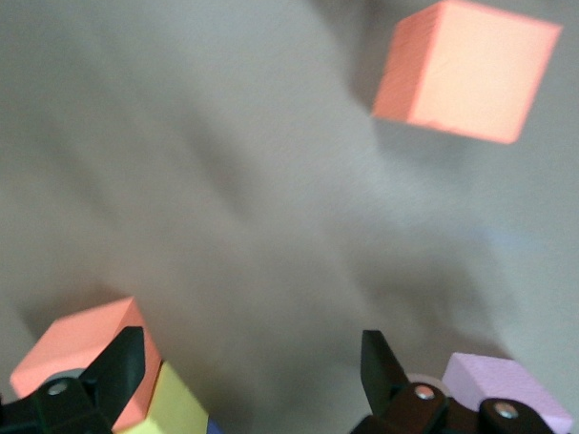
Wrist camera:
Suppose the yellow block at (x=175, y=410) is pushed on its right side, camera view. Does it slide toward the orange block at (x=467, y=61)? no
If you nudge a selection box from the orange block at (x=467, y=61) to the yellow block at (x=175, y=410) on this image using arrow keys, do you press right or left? left
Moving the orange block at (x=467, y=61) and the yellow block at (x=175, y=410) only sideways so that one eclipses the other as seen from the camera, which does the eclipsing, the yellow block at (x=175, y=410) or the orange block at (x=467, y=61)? the orange block
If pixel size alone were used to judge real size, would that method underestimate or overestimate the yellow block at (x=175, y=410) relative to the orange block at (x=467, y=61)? underestimate
